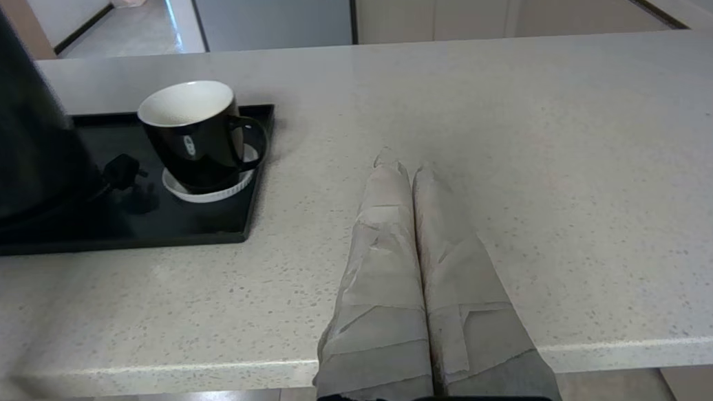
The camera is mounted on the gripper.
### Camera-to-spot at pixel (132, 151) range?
516 millimetres.

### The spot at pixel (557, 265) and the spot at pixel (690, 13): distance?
approx 753 millimetres

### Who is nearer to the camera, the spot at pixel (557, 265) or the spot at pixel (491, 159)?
That would be the spot at pixel (557, 265).

